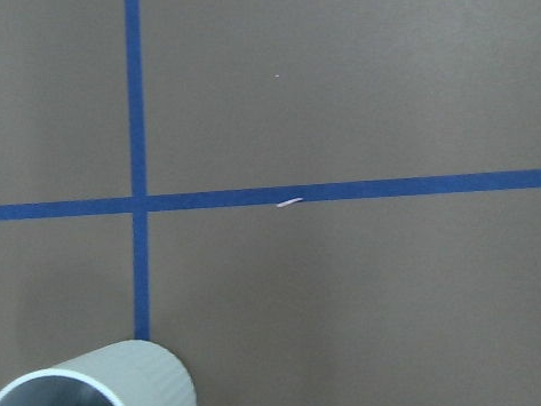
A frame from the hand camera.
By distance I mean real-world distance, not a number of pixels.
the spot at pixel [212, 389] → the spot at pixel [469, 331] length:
6 in
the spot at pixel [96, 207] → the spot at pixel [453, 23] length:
10 in
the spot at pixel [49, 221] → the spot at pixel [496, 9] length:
12 in
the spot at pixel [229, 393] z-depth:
12 in
